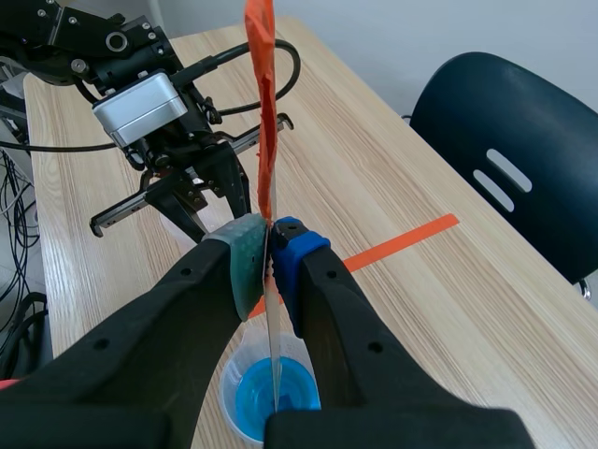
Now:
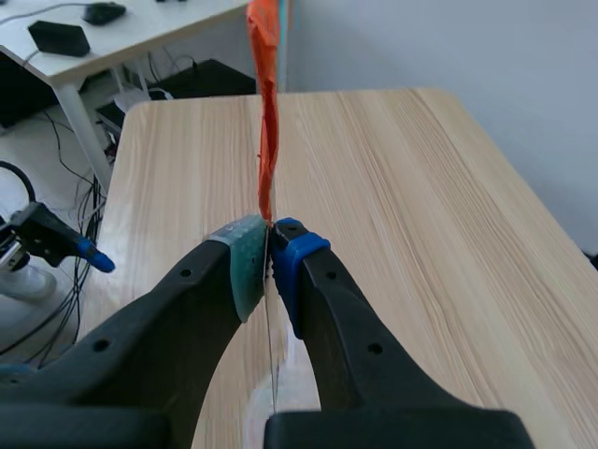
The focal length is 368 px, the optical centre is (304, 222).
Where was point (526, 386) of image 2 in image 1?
[350, 187]
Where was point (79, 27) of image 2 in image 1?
out of view
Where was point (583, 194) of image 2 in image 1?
[415, 82]
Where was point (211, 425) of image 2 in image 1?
[150, 251]
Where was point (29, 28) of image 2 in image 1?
out of view
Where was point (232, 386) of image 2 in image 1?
[159, 230]
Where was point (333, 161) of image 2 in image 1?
[207, 84]
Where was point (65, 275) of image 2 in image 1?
[4, 268]
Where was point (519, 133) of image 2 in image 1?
[360, 44]
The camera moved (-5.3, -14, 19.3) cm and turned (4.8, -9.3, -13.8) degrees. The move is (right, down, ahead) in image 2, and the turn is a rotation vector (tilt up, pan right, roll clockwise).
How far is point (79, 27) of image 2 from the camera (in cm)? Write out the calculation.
Match in image 1: out of view, so can't triangulate
Depth ≈ 71.0 cm
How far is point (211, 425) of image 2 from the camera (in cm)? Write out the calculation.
Match in image 1: (150, 251)
Lens distortion: small
With the camera's turn undone = (150, 251) rotated by (-4.8, 9.3, 13.8) degrees = (209, 251)
Parallax in y = 251 - 425 = -174 px
Pixels from centre = 251 - 222 = 29 px
Depth = (focal length * move down - pixels from centre * move ahead) / parallax = (368 * (-14) - 29 * 19.3) / (-174) = (-5152 - 559.7) / (-174) = -5711.7 / (-174) = 32.8 cm
